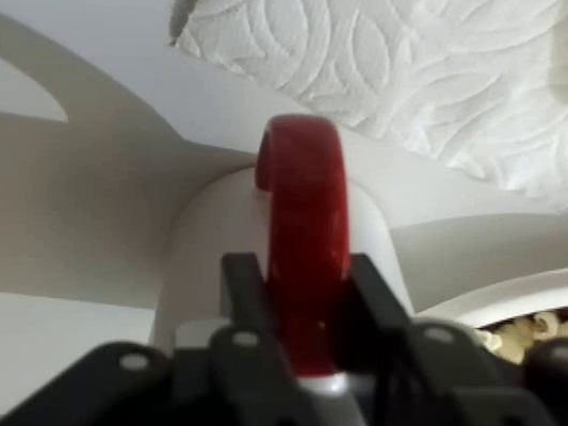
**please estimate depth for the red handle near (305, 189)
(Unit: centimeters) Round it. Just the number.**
16

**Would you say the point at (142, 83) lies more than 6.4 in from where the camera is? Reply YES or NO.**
YES

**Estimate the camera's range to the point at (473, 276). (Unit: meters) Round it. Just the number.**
0.28

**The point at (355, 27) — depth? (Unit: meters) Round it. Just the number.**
0.22

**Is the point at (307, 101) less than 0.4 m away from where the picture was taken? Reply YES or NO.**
YES

